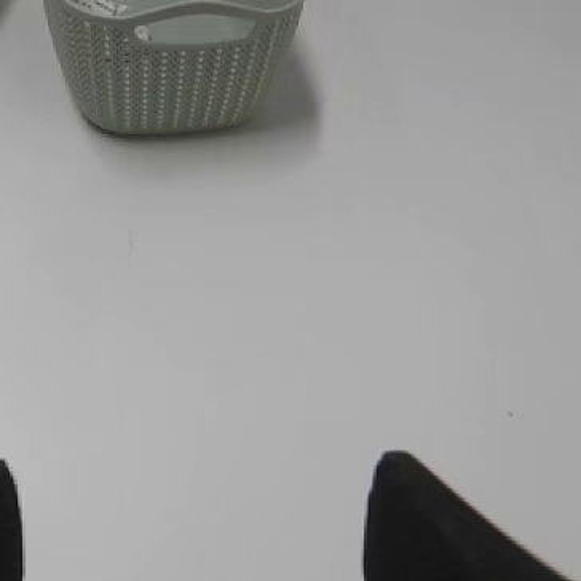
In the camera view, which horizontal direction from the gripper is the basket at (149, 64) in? left
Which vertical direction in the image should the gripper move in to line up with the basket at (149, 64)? up
